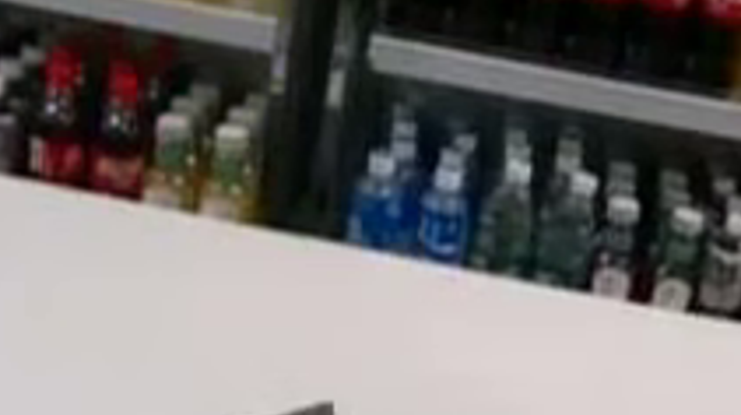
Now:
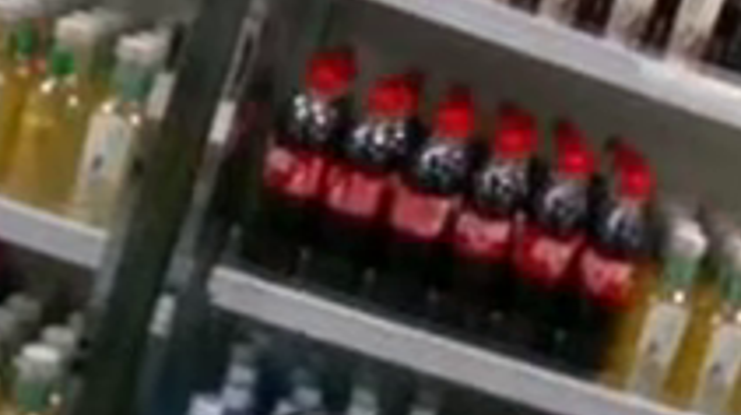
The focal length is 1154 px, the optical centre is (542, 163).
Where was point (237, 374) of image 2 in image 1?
[400, 130]
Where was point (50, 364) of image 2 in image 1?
[240, 140]
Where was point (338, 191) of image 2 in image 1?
out of view
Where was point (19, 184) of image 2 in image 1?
out of view
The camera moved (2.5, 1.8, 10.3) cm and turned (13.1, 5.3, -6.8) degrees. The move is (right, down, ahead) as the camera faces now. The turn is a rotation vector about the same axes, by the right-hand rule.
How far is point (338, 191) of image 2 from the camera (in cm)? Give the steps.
Same point in image 1: out of view, so can't triangulate
Depth by eye ~ 123.6 cm
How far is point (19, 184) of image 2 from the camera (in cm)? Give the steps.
Same point in image 1: out of view, so can't triangulate
Depth by eye ~ 121.4 cm
